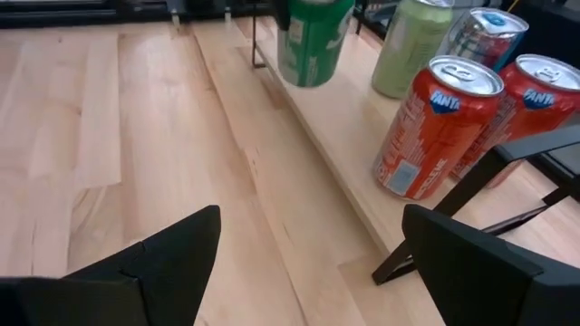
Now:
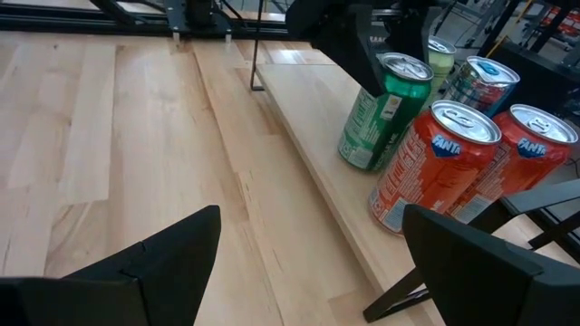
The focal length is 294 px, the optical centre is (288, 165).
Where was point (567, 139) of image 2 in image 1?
[578, 86]
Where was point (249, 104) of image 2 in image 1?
[252, 82]
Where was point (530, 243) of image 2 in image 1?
[544, 200]
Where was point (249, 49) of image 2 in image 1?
[249, 26]
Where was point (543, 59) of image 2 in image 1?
[569, 11]
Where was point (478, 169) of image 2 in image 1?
[480, 124]
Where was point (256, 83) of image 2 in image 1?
[257, 60]
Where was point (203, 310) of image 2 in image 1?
[216, 279]
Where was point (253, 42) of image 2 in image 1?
[251, 18]
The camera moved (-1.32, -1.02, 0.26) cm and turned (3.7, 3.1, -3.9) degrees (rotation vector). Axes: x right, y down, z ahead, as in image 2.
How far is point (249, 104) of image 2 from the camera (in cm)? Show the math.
In image 1: (252, 82)
Lens distortion: small
Corrected for the turn = (252, 82) rotated by (-3.7, -3.1, 3.9) degrees = (242, 99)
Parallax in x = 242 − 249 = -7 px, too small to triangulate
Depth ≈ 48.6 cm
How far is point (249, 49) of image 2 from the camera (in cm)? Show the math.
In image 1: (249, 26)
Lens distortion: small
Corrected for the turn = (249, 26) rotated by (-3.7, -3.1, 3.9) degrees = (243, 45)
Parallax in x = 243 − 249 = -6 px, too small to triangulate
Depth ≈ 63.9 cm
